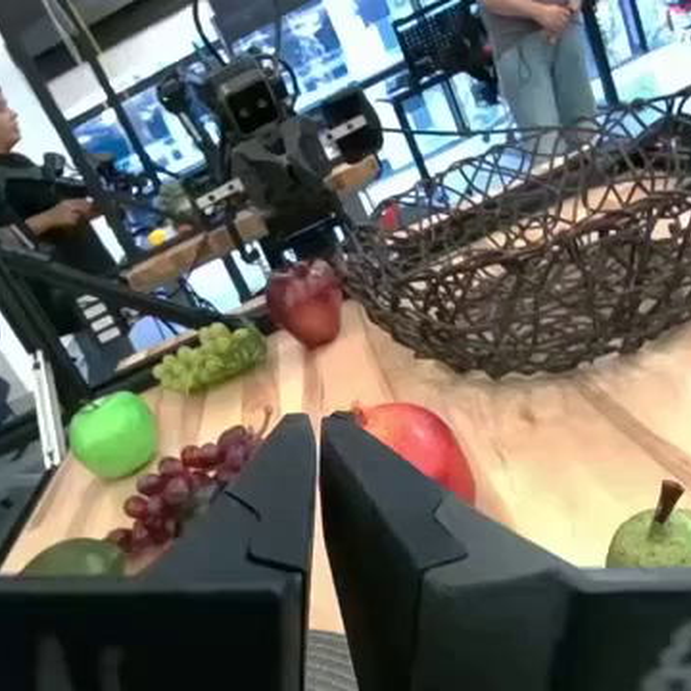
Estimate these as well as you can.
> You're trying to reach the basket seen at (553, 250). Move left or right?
right
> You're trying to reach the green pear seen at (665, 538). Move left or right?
right
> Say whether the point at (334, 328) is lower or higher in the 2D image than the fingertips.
higher
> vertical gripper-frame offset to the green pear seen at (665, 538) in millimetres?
down 67 mm
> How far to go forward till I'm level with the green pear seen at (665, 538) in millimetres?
~63 mm
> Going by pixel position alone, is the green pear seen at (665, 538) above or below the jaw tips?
below
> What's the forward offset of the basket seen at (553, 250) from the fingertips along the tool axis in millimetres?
~263 mm
